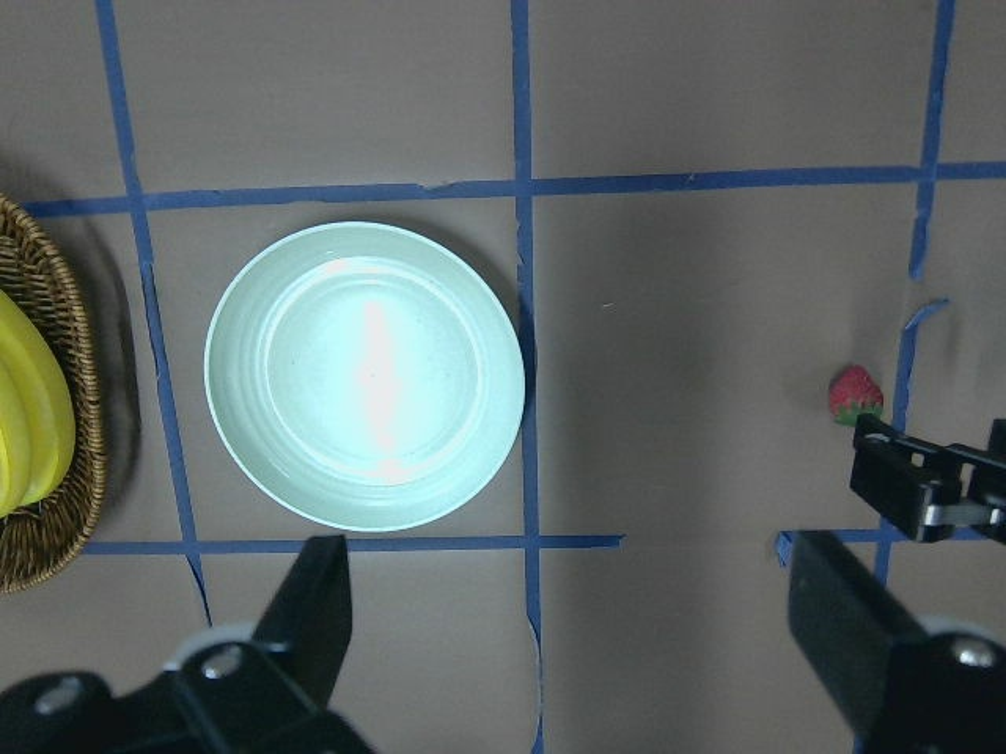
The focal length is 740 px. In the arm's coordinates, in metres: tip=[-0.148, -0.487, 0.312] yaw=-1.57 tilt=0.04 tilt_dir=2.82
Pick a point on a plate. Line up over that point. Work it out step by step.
Plate: pixel (365, 369)
Where the gripper would land: (551, 316)
Gap right in the picture ≈ -0.119 m
Gap up in the picture ≈ -0.033 m
Picture right, in the arm's axes = (cos(yaw), sin(yaw)) = (cos(-1.57), sin(-1.57)) = (0.001, -1.000)
Picture up, in the arm's axes = (-sin(yaw), cos(yaw)) = (1.000, 0.001)
Move = gap right · picture right + gap up · picture up = -0.119 · (0.001, -1.000) + (-0.033) · (1.000, 0.001) = (-0.033, 0.119) m
Goal = tip + move = (-0.148, -0.487) + (-0.033, 0.119) = (-0.181, -0.368) m
Length of the move = √((-0.033)² + 0.119²) = 0.123 m
Lined up before moving (within 0.02 m)? 0.123 ≥ 0.02, so no
